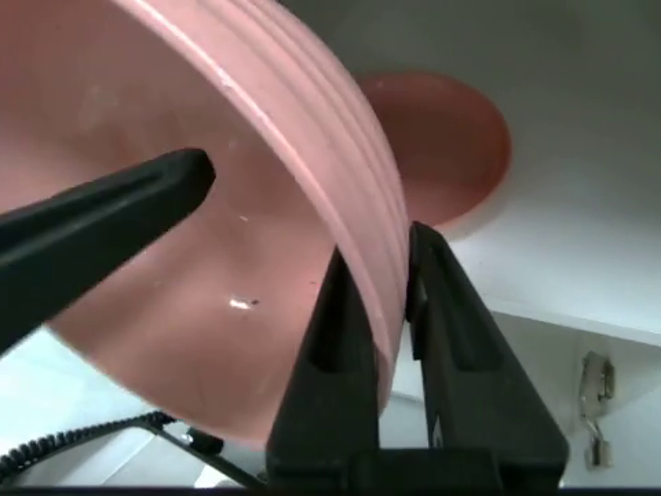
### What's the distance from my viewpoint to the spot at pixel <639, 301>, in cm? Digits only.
25.5

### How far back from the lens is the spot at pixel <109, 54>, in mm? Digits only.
123

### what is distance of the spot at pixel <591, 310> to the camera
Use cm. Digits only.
25.8

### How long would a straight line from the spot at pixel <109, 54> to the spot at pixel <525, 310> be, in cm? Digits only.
24.6

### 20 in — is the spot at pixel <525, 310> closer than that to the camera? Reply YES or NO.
YES

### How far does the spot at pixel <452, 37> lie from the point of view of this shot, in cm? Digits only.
40.8

